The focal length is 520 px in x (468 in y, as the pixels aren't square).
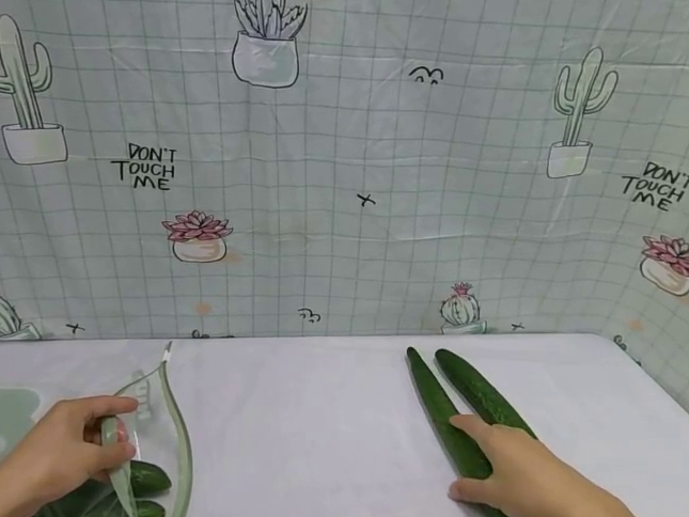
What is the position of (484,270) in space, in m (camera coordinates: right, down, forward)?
(0.187, 0.016, 0.728)

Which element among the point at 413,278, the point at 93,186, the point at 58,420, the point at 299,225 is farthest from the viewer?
the point at 413,278

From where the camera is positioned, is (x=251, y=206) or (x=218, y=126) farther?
(x=251, y=206)

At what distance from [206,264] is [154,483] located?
0.27 m

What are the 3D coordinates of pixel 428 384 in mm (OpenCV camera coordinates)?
(101, 170, 674)

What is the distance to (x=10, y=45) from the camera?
45.3 centimetres

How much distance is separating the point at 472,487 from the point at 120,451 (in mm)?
323

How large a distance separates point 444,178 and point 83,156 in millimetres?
416

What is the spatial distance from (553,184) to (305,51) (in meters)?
0.35

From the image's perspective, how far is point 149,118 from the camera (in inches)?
20.55

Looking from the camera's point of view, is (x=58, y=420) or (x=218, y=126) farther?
(x=218, y=126)

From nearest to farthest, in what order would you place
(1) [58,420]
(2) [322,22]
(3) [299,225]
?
(1) [58,420], (2) [322,22], (3) [299,225]

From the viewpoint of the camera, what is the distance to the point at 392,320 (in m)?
0.76

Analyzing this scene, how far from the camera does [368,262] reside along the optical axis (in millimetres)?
688

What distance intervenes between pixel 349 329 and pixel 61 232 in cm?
40.5

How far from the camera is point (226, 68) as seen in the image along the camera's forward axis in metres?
0.51

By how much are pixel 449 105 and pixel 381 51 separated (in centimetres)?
10.2

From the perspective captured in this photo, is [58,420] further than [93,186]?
No

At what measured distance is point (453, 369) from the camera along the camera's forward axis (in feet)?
2.27

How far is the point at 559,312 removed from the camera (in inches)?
31.40

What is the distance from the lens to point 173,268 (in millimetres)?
644

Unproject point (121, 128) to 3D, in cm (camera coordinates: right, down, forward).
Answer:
(-23.6, -15.2, 52.1)

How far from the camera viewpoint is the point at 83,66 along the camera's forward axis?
0.48 meters
